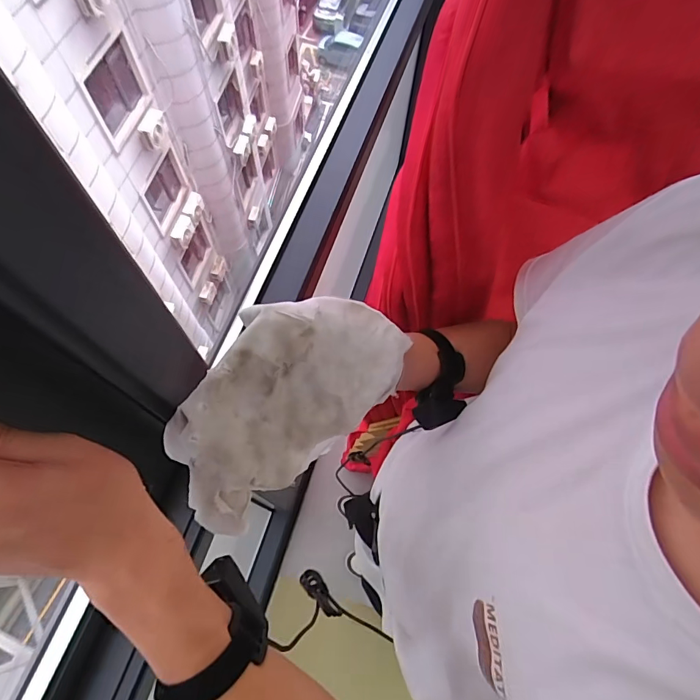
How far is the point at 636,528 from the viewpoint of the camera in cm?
21.5

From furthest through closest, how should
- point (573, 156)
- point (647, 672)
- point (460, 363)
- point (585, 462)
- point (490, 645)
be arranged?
point (573, 156), point (460, 363), point (490, 645), point (585, 462), point (647, 672)

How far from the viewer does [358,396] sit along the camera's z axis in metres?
0.40

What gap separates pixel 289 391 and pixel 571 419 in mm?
217

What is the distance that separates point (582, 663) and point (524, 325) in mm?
241

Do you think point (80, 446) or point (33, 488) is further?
point (80, 446)

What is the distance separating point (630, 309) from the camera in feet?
0.91

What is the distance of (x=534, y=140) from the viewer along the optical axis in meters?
0.74

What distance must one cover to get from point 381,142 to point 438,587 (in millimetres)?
1525

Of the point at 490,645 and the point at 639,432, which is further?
the point at 490,645

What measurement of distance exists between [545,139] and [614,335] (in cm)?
63.9

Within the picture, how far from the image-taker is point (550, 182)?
0.78 meters

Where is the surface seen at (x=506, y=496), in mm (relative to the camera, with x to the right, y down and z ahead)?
(115, 108, 311)

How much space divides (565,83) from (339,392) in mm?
743

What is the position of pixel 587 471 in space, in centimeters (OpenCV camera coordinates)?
(14.4, 7.3, 25.6)

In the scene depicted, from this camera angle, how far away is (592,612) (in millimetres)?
222

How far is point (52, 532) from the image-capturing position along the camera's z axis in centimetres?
23.7

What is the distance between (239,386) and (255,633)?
0.585ft

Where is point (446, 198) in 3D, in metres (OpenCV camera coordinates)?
(0.082, -0.127, 0.357)

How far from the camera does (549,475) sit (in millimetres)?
282

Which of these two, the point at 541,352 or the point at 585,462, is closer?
the point at 585,462

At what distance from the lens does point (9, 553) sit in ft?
0.76

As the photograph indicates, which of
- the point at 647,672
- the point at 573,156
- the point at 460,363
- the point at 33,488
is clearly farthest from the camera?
the point at 573,156
